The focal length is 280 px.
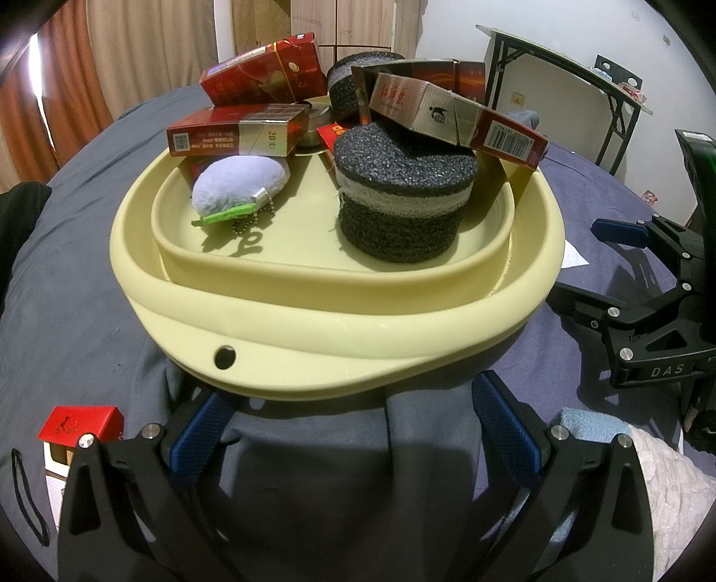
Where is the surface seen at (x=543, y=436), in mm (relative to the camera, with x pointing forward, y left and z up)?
(64, -62, -45)

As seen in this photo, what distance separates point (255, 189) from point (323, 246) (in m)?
0.06

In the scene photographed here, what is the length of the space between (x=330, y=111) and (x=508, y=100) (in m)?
1.92

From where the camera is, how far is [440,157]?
0.386 ft

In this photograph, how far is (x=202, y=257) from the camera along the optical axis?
10.5cm

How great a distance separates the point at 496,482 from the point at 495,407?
4.1 cm

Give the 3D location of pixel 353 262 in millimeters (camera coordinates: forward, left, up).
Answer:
(149, 0, 19)

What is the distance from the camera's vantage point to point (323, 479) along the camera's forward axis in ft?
0.31

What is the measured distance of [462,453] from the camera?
3.80 inches

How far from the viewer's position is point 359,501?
0.09m

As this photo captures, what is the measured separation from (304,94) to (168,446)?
0.26 metres

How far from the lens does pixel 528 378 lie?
0.380ft

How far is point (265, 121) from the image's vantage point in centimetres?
14.0

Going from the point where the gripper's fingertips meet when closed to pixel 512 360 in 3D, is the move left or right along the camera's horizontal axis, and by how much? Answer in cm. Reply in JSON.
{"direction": "right", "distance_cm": 8.3}

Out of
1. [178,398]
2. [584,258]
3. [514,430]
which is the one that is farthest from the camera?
[584,258]

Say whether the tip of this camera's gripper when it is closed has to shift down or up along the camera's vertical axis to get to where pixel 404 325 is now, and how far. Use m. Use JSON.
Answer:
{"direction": "up", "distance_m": 0.026}

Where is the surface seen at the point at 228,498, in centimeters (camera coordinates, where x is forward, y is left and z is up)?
(8.6, 5.5, -8.8)

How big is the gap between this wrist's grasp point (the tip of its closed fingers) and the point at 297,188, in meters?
0.13

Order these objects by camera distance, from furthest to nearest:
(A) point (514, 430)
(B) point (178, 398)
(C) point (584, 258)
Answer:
(C) point (584, 258) > (B) point (178, 398) > (A) point (514, 430)

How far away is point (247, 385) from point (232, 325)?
0.066 ft

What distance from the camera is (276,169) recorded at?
156mm

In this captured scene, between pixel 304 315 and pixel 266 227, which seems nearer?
pixel 304 315

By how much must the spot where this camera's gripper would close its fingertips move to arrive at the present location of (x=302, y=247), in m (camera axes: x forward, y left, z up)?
(0.023, 0.029, 0.063)

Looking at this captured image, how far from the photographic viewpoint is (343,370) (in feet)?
0.26

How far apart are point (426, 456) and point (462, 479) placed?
0.02m

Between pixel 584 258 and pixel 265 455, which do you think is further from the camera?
pixel 584 258
